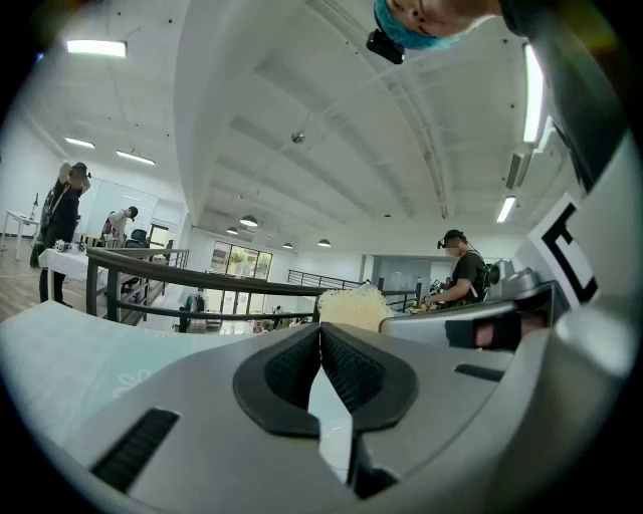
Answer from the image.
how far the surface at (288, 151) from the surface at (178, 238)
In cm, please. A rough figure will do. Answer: 395 centimeters.
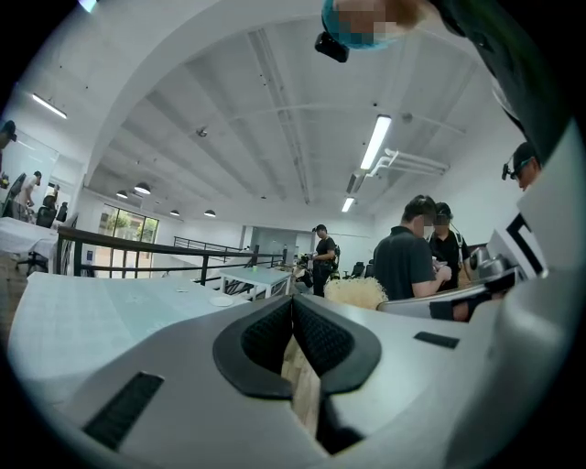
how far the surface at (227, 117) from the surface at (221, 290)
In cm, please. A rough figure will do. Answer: 312 centimeters.
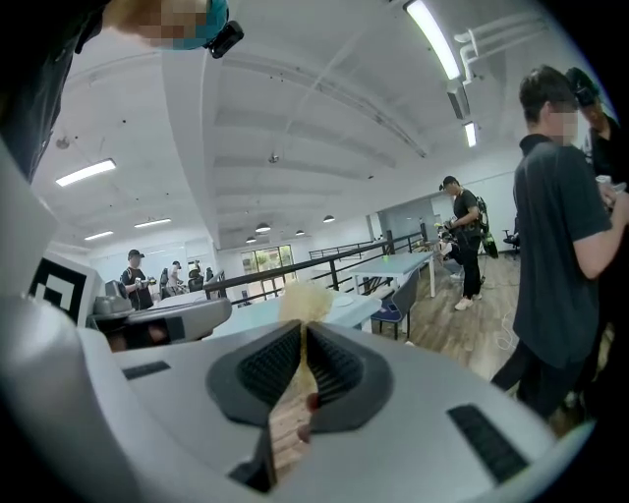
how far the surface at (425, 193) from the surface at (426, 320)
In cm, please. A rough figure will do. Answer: 459 centimeters.
